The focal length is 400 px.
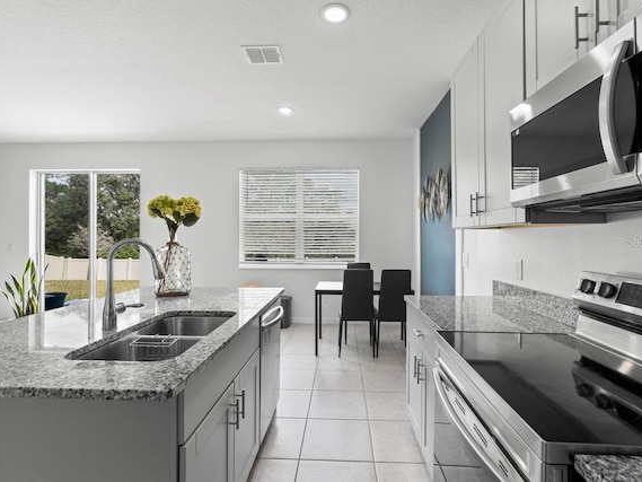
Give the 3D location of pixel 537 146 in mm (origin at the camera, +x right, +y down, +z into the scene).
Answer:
(745, -326, 1345)

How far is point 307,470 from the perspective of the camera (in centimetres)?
210

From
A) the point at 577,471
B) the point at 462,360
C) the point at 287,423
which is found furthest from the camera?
the point at 287,423

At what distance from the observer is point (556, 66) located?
1339 mm

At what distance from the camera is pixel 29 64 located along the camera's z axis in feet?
10.5

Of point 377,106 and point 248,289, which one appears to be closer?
point 248,289

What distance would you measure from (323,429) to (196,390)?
1595 millimetres

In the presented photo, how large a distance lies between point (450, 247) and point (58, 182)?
5.74m

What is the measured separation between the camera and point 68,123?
15.9ft

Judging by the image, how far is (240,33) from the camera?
105 inches

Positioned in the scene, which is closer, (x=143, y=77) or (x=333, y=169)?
(x=143, y=77)

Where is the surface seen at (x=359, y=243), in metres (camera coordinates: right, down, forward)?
(0.55, 0.03, 5.64)

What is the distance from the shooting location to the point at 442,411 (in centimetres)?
142

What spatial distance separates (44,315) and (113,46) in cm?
201

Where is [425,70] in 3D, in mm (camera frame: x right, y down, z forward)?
(859, -1392, 3222)

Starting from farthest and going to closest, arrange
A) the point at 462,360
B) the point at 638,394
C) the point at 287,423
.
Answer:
the point at 287,423 > the point at 462,360 > the point at 638,394

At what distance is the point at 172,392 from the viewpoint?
3.15 feet

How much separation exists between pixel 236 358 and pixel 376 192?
429 centimetres

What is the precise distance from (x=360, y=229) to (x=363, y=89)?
7.62 ft

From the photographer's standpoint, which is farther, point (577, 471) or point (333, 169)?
point (333, 169)

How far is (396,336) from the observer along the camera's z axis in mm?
4826

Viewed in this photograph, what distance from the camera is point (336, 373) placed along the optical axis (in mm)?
3554

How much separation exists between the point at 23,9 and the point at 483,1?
108 inches
